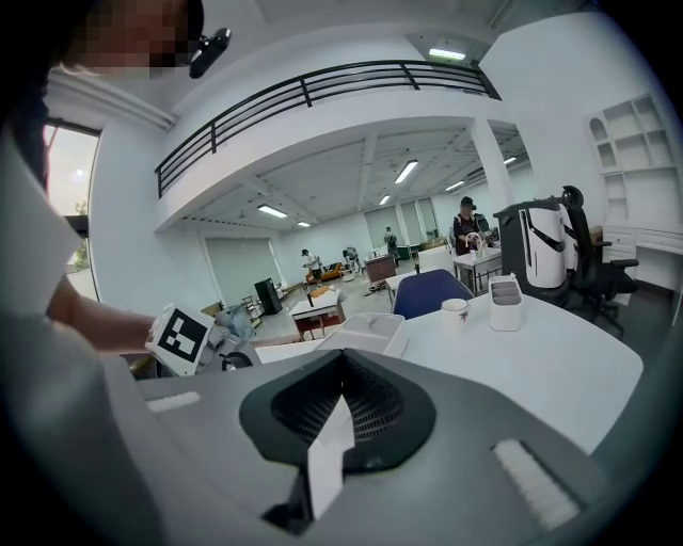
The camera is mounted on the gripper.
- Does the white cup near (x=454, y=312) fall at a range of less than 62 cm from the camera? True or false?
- True
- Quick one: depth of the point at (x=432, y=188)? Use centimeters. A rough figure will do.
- Approx. 454 cm
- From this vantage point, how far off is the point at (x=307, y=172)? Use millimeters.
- Approx. 2598 mm
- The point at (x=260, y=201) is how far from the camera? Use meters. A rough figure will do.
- Approx. 3.15 m
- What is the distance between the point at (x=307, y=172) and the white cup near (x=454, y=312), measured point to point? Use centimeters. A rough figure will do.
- Approx. 307 cm
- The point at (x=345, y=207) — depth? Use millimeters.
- Approx. 4821 mm
